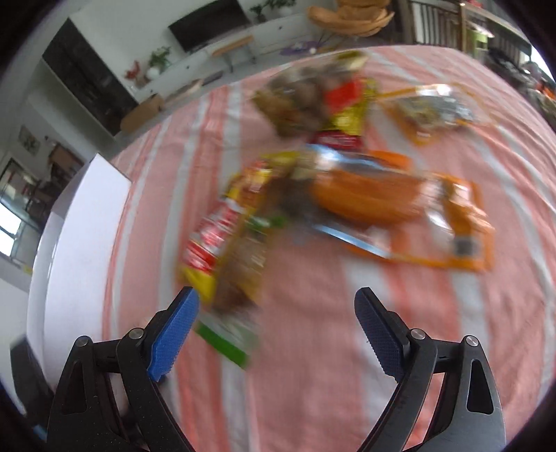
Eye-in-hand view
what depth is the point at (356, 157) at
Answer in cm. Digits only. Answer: 17.8
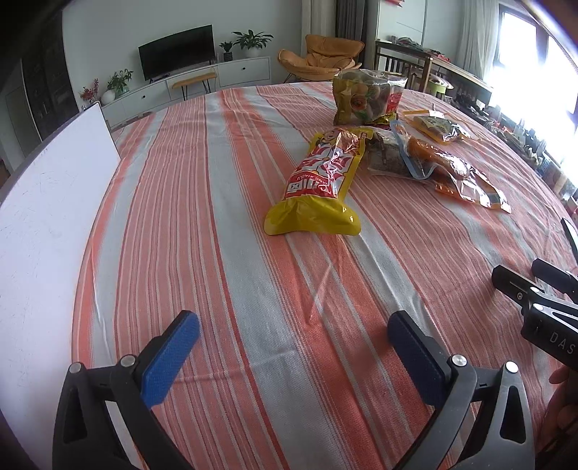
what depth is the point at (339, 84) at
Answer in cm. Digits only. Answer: 20.4
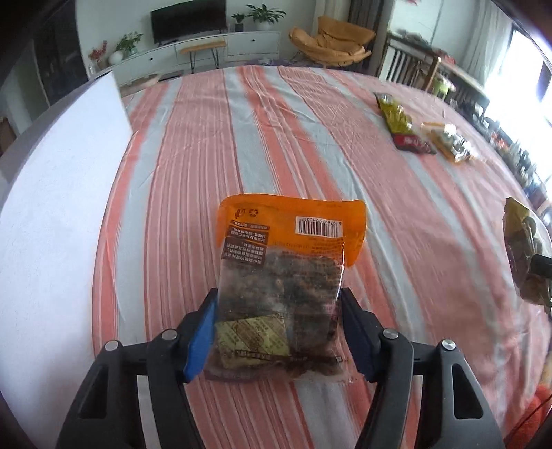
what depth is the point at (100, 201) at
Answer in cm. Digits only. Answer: 14.6
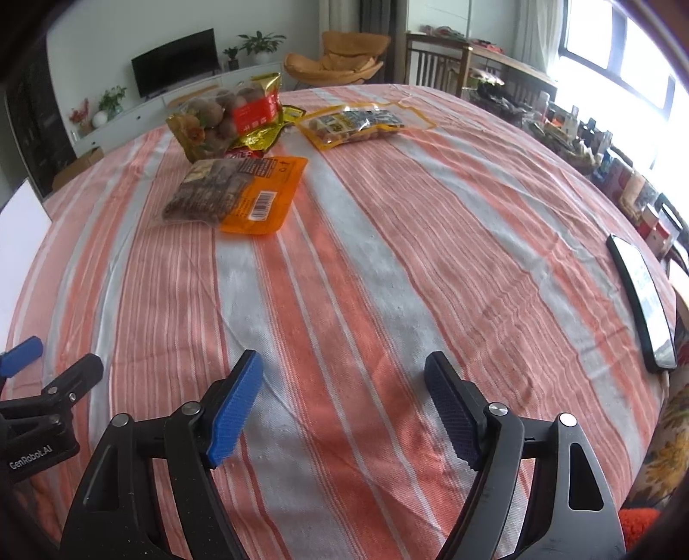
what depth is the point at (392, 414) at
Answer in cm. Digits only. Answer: 10.9
